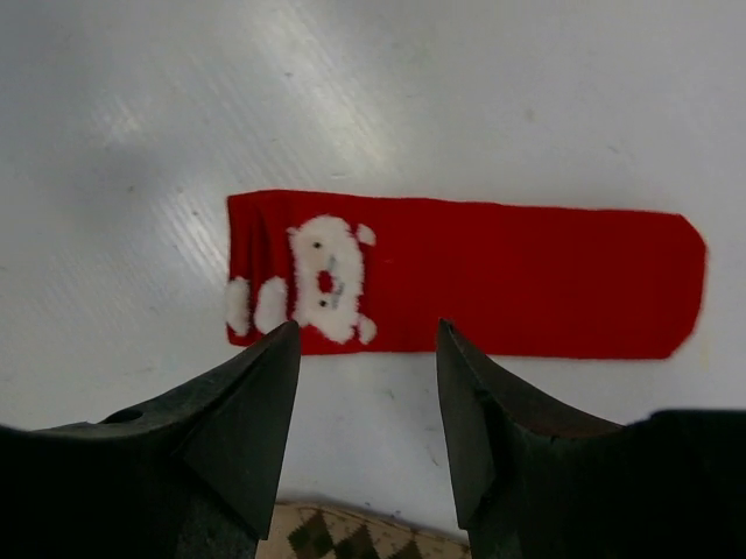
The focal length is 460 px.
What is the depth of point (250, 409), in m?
0.096
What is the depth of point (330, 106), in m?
0.233
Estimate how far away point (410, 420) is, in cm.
24.8
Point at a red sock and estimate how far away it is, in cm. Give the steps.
Location: (550, 282)
Endpoints: (229, 268), (701, 295)
Size in pixels = √((701 - 229)² + (295 - 268)²) = 473 px
Real size ≈ 24.4 cm
Depth = focal length · real size / size in pixels = 460 · 24.4 / 473 = 23.7 cm
